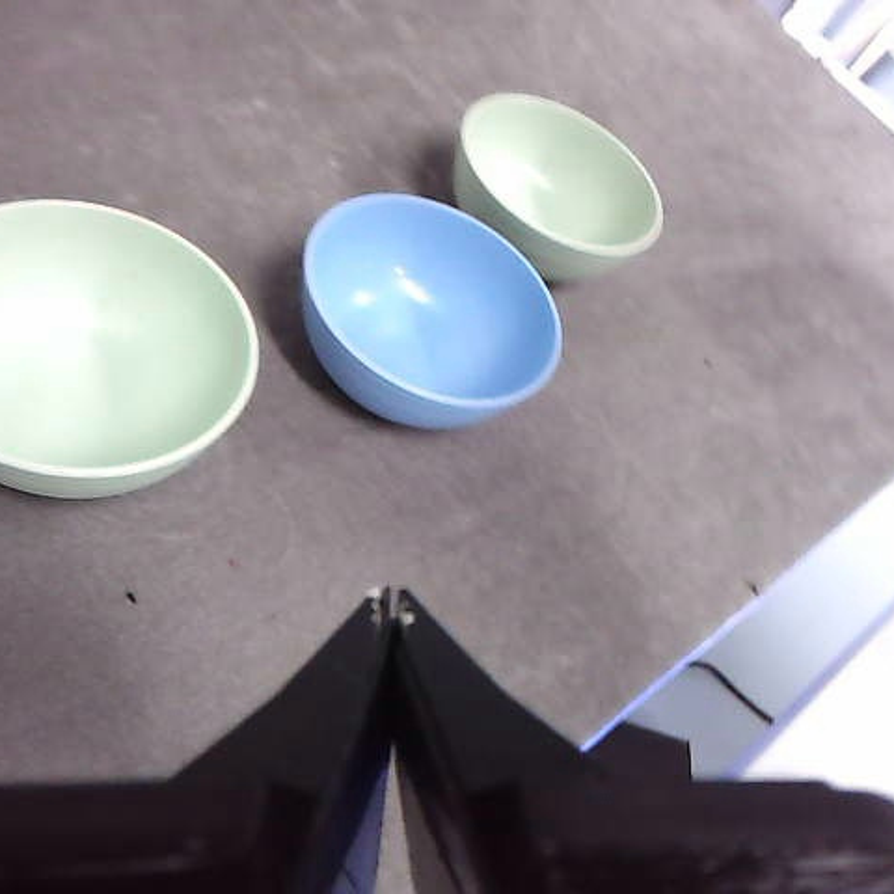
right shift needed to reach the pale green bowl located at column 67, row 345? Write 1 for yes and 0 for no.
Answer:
0
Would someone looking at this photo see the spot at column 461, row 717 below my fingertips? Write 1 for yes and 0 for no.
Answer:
1.
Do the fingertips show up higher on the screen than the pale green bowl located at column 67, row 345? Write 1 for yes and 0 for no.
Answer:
0.
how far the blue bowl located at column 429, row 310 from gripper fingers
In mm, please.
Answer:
From the fingertips, the distance to the blue bowl located at column 429, row 310 comes to 362mm.
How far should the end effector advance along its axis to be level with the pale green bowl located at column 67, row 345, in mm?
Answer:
The axial distance from the jaws to the pale green bowl located at column 67, row 345 is 263mm.
